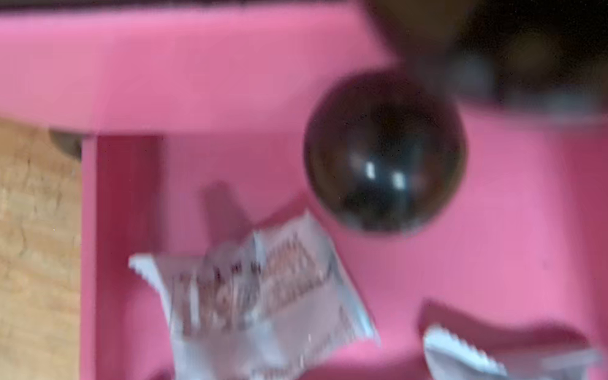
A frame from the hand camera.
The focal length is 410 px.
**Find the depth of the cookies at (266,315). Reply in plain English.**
That's 14.3 cm.

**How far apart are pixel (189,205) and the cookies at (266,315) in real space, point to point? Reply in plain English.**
Roughly 5.5 cm.

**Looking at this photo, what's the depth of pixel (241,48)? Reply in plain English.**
Maybe 7.3 cm.

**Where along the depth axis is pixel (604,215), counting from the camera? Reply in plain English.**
It's 14.6 cm away.

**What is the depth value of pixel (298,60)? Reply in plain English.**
It's roughly 7.8 cm from the lens.

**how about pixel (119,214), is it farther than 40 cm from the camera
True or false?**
false

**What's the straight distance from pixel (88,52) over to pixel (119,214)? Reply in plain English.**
Around 8.7 cm, point to point.

